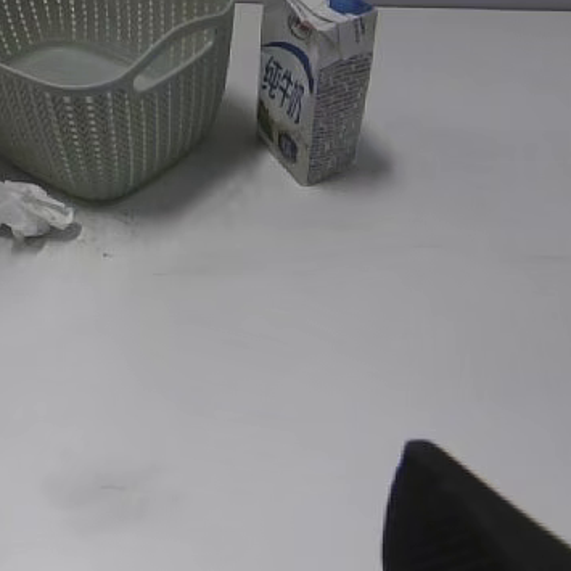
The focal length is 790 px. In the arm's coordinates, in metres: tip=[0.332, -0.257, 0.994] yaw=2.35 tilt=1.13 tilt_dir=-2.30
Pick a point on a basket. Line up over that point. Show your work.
Basket: pixel (92, 132)
Going straight down, the gripper lands: below the picture
Error right in the picture ≈ -0.065 m
Error up in the picture ≈ 0.311 m
Picture right, in the arm's axes = (cos(yaw), sin(yaw)) = (cos(2.35), sin(2.35)) = (-0.703, 0.711)
Picture up, in the arm's axes = (-sin(yaw), cos(yaw)) = (-0.711, -0.703)
Move = error right × picture right + error up × picture up = -0.065 × (-0.703, 0.711) + 0.311 × (-0.711, -0.703) = (-0.175, -0.265) m
Goal = tip + move = (0.332, -0.257) + (-0.175, -0.265) = (0.157, -0.522) m
Length of the move = √((-0.175)² + (-0.265)²) = 0.318 m
Lined up to begin with (within 0.02 m)? 0.318 ≥ 0.02, so no
